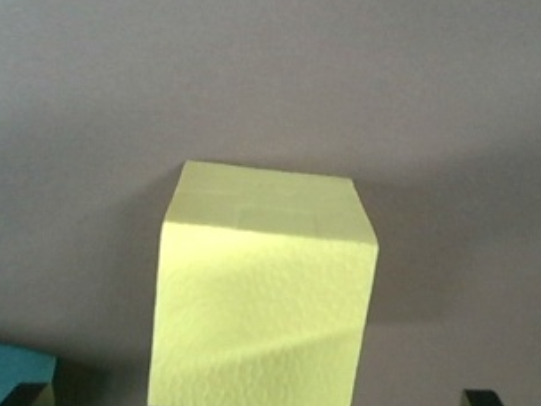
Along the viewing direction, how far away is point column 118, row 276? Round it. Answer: Looks like 26 centimeters.
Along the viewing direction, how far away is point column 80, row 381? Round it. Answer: Looks like 28 centimeters.
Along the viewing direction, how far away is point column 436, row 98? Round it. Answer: Looks like 24 centimeters.
